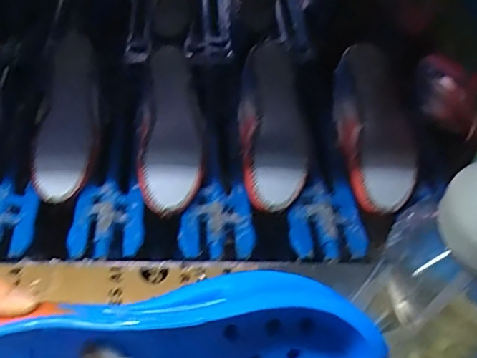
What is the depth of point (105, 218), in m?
0.64
